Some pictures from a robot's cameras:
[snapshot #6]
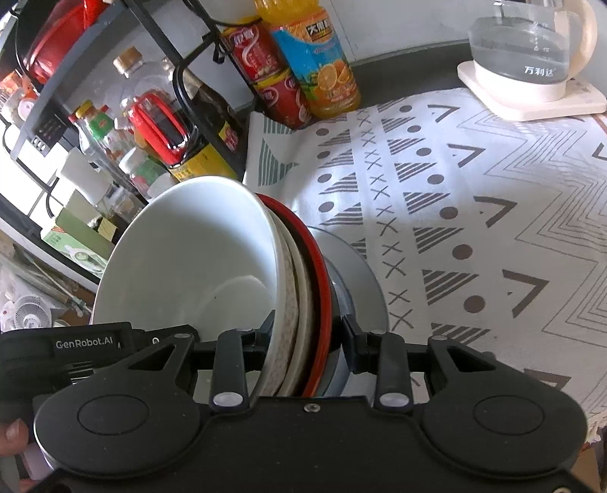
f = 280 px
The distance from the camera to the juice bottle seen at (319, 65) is 12.6 inches.
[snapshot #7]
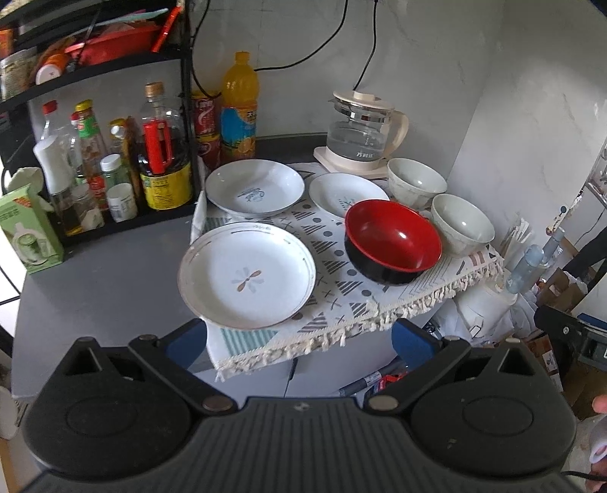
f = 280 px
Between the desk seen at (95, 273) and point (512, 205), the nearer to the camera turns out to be the desk seen at (95, 273).
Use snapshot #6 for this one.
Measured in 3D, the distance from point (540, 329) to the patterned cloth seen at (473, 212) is 4.9 inches.
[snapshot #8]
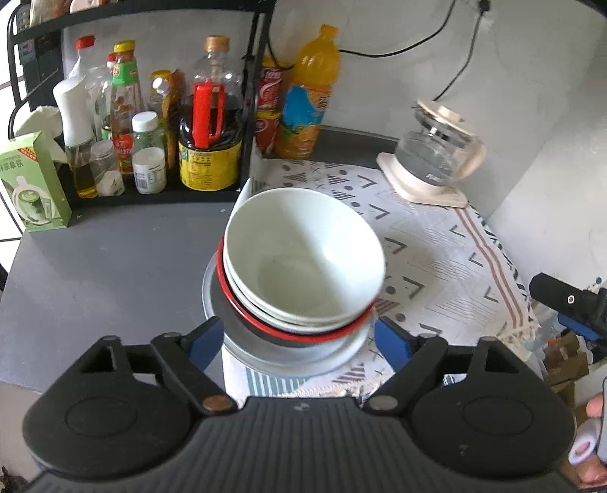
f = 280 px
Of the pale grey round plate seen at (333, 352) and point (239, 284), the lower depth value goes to point (239, 284).
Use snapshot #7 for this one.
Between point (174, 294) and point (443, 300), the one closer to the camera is point (174, 294).
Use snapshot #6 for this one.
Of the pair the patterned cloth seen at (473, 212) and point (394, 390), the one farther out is the patterned cloth seen at (473, 212).
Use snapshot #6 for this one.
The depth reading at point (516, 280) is 7.5 inches.
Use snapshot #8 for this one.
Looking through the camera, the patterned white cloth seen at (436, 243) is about 20.5 inches away.
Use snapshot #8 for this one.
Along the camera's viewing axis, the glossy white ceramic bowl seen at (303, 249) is 13.2 inches out.
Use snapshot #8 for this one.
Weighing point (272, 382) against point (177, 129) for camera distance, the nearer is point (272, 382).
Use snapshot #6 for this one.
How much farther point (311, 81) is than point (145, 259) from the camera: 7.3 inches.
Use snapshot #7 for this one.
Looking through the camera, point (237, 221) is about 20.9 inches away.
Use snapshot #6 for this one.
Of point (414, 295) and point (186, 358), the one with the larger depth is point (414, 295).
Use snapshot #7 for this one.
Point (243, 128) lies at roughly 22.8 inches from the camera.
